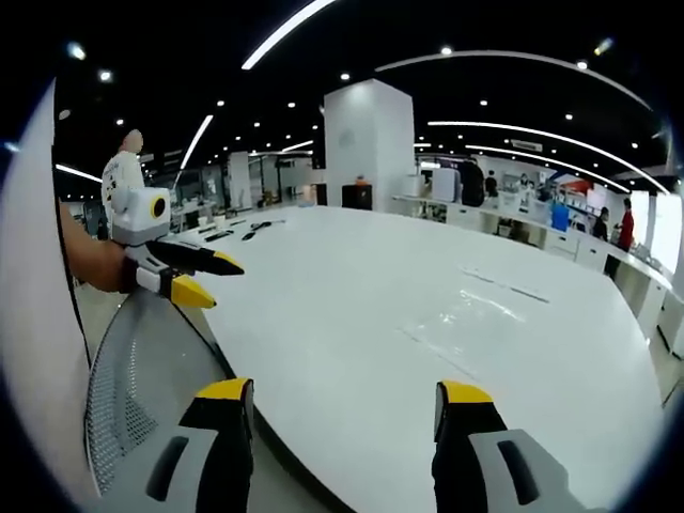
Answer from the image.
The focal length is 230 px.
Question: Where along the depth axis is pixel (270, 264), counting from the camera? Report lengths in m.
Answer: 0.640

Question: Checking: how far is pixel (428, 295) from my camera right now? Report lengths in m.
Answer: 0.459

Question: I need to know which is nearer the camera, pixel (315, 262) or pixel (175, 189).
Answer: pixel (315, 262)

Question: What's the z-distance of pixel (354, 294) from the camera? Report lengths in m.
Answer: 0.474

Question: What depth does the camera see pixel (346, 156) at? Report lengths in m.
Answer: 3.069

